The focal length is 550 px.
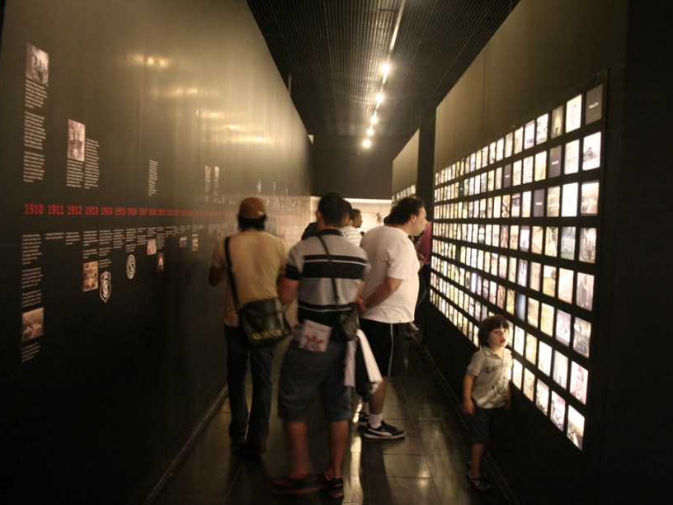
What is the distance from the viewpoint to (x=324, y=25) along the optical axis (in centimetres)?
846

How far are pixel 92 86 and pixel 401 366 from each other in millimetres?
2938

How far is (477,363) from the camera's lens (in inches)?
141

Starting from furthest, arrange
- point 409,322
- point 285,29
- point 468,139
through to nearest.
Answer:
point 285,29, point 468,139, point 409,322

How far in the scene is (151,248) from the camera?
10.5 ft

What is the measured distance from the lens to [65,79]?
2118 millimetres

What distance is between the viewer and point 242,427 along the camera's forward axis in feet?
14.2

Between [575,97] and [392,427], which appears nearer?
[575,97]

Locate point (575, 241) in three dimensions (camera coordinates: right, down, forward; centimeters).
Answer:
(118, -5, 271)

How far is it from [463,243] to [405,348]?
1803 mm

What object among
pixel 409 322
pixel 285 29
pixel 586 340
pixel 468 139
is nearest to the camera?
pixel 586 340

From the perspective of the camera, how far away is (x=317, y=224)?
11.3 feet

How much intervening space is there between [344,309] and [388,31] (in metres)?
6.51

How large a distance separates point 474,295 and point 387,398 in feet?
4.76

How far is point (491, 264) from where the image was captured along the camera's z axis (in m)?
4.40

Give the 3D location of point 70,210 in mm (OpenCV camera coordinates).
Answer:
(-1033, -165, 2173)

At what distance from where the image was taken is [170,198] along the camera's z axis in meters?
3.50

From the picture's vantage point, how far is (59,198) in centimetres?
208

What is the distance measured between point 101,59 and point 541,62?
2492 mm

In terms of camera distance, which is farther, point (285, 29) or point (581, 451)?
point (285, 29)

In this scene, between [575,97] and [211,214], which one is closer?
[575,97]

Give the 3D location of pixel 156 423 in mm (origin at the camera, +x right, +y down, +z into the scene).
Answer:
(-1104, 1050, 3420)

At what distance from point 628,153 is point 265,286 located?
234 centimetres
